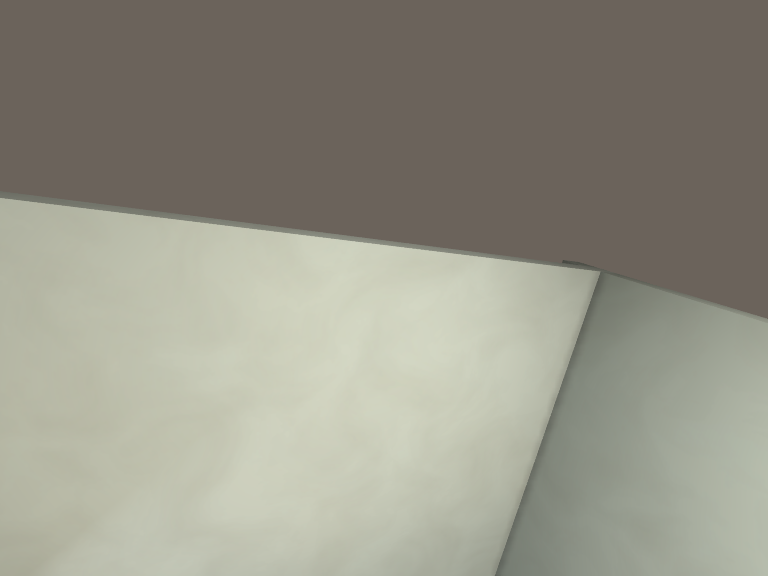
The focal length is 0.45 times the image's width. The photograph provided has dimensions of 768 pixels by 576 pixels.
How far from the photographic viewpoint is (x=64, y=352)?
924 mm

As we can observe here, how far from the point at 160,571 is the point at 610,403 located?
1730mm

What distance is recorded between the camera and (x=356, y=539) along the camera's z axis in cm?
149.0

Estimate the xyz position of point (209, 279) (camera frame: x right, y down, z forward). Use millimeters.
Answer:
(-478, -23, 986)

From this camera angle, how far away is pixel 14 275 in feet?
2.758

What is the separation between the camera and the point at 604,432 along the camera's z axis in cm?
141.6

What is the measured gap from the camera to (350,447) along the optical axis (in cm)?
132.9

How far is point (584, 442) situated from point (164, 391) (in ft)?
5.158

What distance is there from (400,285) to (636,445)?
1.041 metres

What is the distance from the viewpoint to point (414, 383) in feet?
4.384

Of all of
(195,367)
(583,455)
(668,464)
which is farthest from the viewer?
(583,455)

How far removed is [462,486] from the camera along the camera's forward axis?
5.280 feet

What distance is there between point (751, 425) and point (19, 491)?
2052mm

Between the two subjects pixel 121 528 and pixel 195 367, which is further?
pixel 121 528

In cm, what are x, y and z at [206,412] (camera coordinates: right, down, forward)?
(-54.4, 38.1, 110.1)

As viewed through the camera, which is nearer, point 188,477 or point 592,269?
point 188,477

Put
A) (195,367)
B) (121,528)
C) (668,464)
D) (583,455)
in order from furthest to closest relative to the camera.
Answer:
(583,455)
(668,464)
(121,528)
(195,367)

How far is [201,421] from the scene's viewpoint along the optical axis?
1.105 metres

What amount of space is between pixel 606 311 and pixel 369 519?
128.2 cm

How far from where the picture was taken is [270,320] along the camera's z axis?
3.539ft

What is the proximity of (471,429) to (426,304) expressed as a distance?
641 millimetres

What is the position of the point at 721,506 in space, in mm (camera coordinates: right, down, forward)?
(1001, 648, 1066)

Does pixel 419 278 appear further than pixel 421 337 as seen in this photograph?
No
